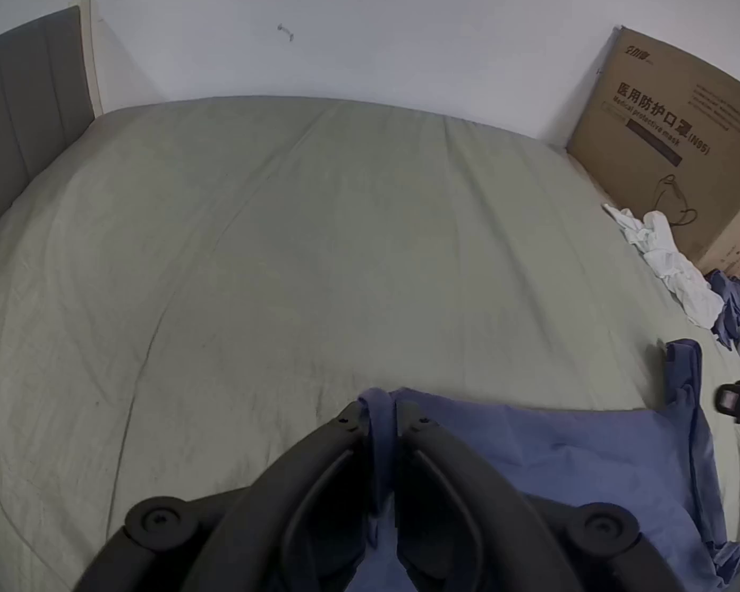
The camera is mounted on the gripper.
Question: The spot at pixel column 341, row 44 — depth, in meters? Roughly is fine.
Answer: around 0.57 m

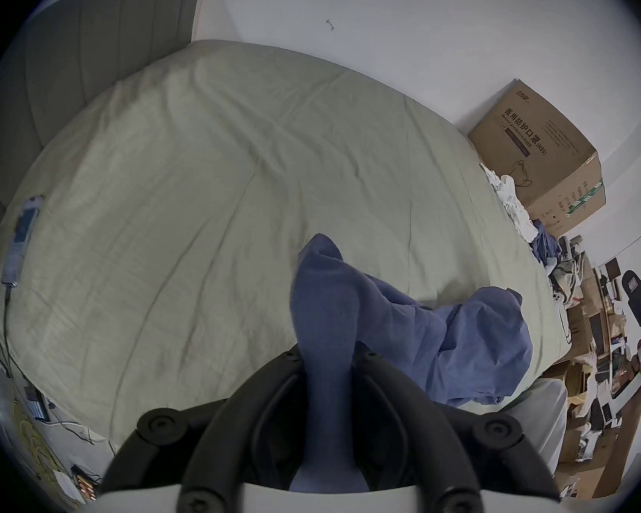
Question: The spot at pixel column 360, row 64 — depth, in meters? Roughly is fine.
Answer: around 0.70 m

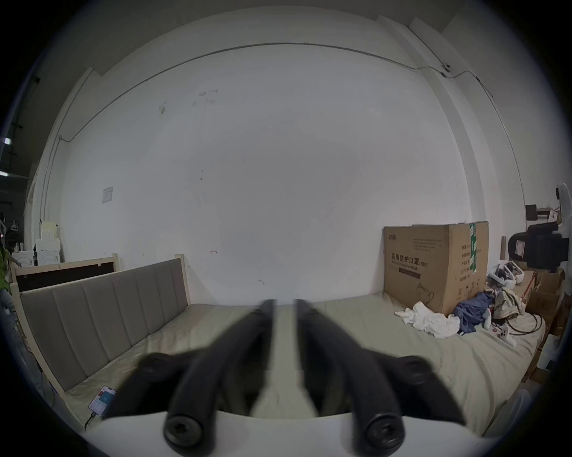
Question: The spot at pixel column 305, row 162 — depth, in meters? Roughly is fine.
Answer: around 1.15 m

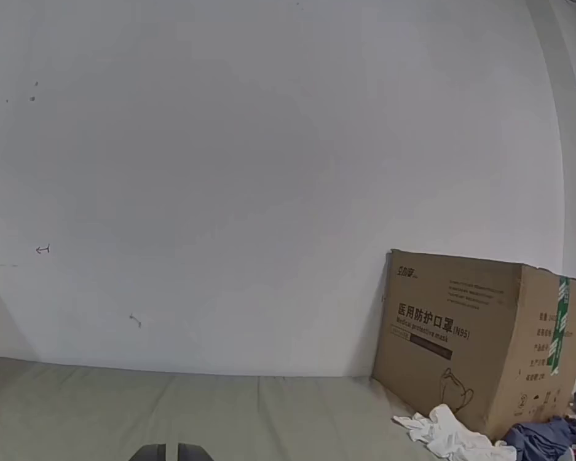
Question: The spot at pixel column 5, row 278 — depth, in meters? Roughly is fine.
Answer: around 0.90 m

